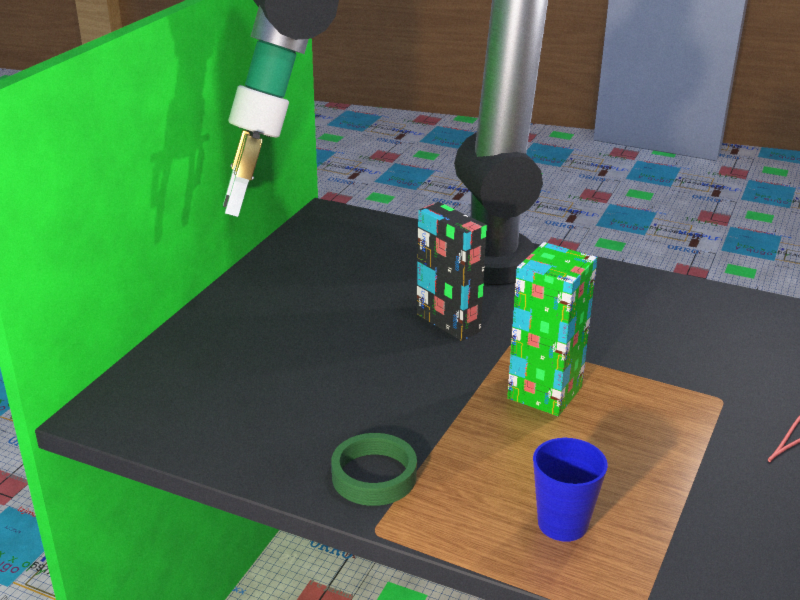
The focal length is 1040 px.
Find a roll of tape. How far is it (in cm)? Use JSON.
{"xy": [374, 490], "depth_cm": 110.1}
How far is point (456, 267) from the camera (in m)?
1.339
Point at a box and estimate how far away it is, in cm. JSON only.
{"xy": [450, 270], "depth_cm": 135.1}
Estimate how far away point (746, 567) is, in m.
1.039
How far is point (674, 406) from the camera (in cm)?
126.5
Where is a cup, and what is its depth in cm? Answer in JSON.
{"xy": [566, 500], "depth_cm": 102.8}
